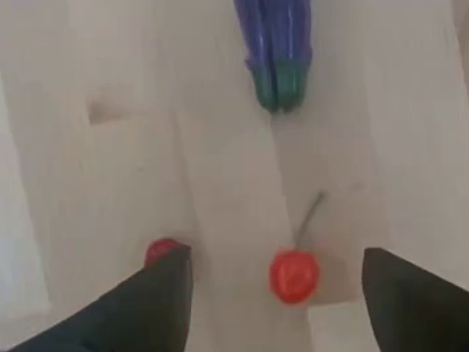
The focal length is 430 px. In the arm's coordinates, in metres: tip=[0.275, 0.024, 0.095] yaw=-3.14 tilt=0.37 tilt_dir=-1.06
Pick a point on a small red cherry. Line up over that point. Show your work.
Small red cherry: pixel (293, 277)
Spot straight below the gripper: (304, 230)
Offset right in the image ≈ -0.004 m
Offset up in the image ≈ -0.019 m
Image right, in the arm's axes = (cos(yaw), sin(yaw)) = (cos(-3.14), sin(-3.14)) = (-1.000, -0.002)
Image up, in the arm's axes = (-sin(yaw), cos(yaw)) = (0.002, -1.000)
Move = offset right · image right + offset up · image up = -0.004 · (-1.000, -0.002) + (-0.019) · (0.002, -1.000) = (0.004, 0.019) m
Goal = tip + move = (0.275, 0.024) + (0.004, 0.019) = (0.279, 0.043) m
Length of the move = √(0.004² + 0.019²) = 0.019 m
Lined up before moving (within 0.02 m)? 0.019 < 0.02, so yes
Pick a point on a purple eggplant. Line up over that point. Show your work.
Purple eggplant: pixel (272, 29)
Spot straight below the gripper: (304, 230)
Offset right in the image ≈ -0.013 m
Offset up in the image ≈ 0.088 m
Image right, in the arm's axes = (cos(yaw), sin(yaw)) = (cos(-3.14), sin(-3.14)) = (-1.000, -0.002)
Image up, in the arm's axes = (-sin(yaw), cos(yaw)) = (0.002, -1.000)
Move = offset right · image right + offset up · image up = -0.013 · (-1.000, -0.002) + 0.088 · (0.002, -1.000) = (0.013, -0.088) m
Goal = tip + move = (0.275, 0.024) + (0.013, -0.088) = (0.288, -0.064) m
Length of the move = √(0.013² + (-0.088)²) = 0.089 m
Lined up before moving (within 0.02 m)? 0.089 ≥ 0.02, so no
